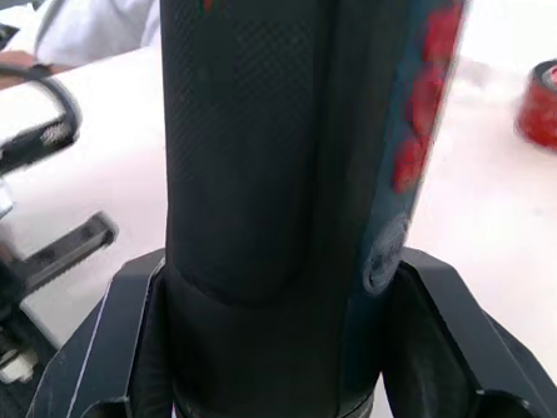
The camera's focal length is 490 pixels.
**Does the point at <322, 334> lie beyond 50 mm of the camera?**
Yes.

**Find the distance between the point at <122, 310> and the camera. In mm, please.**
Approximately 68 mm.

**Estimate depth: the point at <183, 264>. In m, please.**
Approximately 0.069 m.

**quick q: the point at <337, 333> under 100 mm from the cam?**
Yes.

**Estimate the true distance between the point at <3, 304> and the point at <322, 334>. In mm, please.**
Approximately 127 mm.

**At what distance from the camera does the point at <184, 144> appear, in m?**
Approximately 0.063 m.

